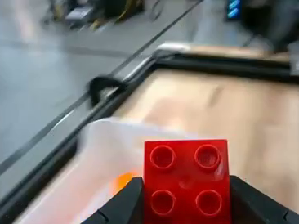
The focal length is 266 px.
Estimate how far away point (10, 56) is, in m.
3.118
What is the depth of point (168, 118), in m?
0.415
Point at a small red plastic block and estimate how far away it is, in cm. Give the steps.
Position in the image: (189, 181)
Edge pixels: (144, 182), (229, 182)
Size in pixels = 229 - 144 = 85 px
Actual size ~ 3.0 cm
Distance from the camera = focal length * actual size / size in pixels = 266 * 3.0 / 85 = 9.4 cm
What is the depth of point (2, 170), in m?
1.597
